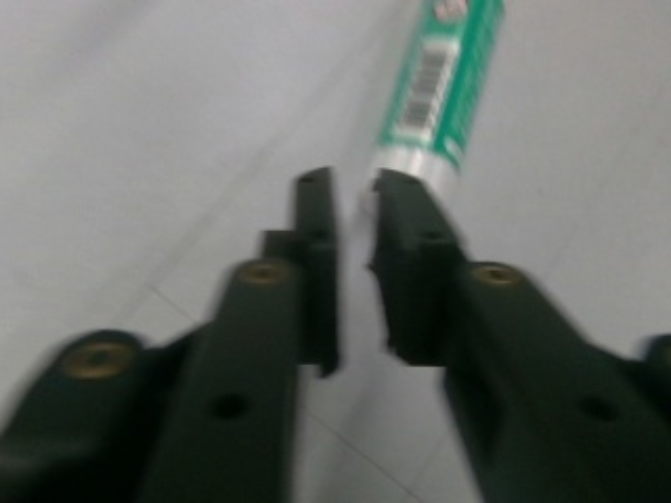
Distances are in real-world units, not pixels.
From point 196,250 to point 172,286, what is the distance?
1.2 centimetres

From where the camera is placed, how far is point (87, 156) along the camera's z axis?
0.434 ft

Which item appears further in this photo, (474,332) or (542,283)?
(542,283)

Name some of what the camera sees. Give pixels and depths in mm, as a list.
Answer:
- glue stick [443, 89]: 127 mm

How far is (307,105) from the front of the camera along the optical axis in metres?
0.145

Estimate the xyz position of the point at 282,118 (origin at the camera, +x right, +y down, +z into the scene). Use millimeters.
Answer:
(-17, -42, 143)

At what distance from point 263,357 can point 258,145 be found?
0.304 ft

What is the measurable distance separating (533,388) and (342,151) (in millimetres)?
101

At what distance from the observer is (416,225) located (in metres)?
0.085

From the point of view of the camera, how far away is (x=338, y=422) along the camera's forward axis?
126 millimetres

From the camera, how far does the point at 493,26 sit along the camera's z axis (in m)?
0.135

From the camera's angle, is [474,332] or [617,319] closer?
[474,332]

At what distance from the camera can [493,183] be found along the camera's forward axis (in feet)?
0.484

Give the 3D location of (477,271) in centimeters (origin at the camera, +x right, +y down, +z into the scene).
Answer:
(2.5, 0.3, 8.0)

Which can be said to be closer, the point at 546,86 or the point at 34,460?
the point at 34,460

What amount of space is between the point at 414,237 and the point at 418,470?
0.078 m

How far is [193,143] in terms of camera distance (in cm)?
13.7

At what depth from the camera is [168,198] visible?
133 millimetres
